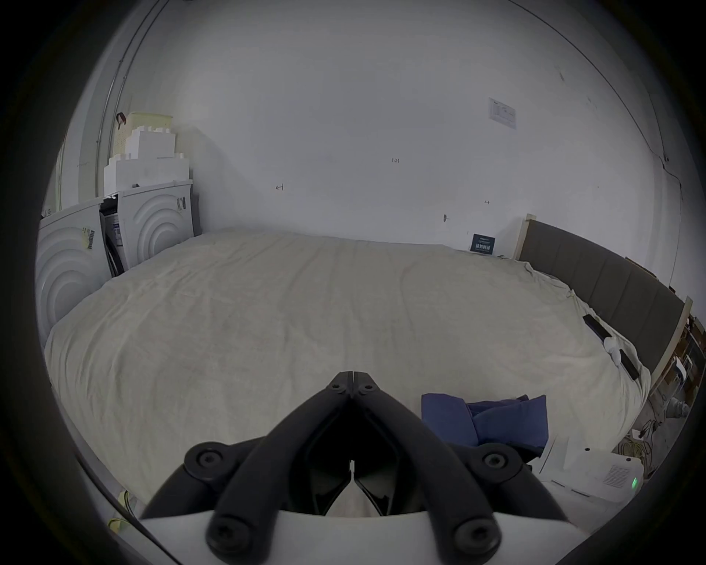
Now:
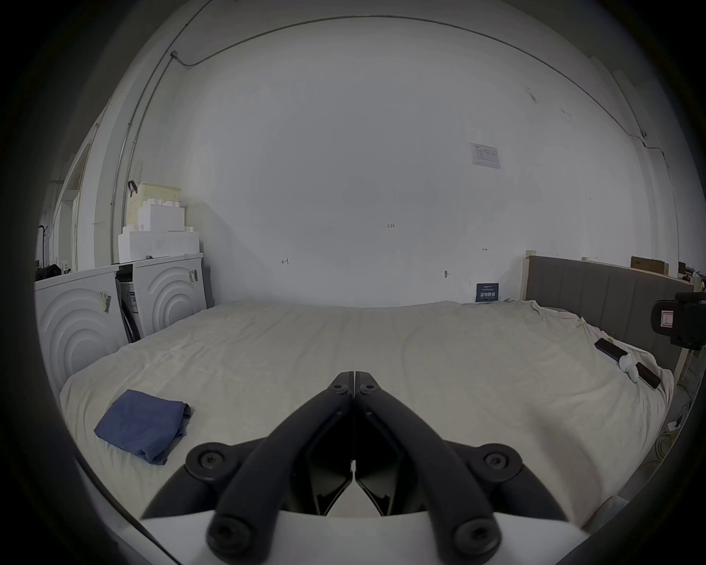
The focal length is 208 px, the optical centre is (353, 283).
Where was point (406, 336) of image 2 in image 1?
[403, 269]
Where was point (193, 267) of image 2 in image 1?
[182, 194]
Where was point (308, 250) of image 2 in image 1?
[305, 176]
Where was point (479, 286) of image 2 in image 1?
[475, 237]
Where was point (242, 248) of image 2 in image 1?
[234, 174]
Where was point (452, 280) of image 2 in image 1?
[449, 225]
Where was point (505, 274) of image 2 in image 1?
[502, 231]
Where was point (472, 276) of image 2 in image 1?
[469, 226]
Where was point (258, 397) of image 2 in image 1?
[249, 318]
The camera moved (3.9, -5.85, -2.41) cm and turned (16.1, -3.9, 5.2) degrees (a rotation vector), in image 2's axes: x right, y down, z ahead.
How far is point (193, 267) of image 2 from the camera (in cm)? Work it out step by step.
In image 1: (182, 194)
Lens distortion: too large to triangulate
Depth ≈ 107.2 cm
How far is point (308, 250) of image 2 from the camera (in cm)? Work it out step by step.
In image 1: (305, 176)
Lens distortion: too large to triangulate
Depth ≈ 121.6 cm
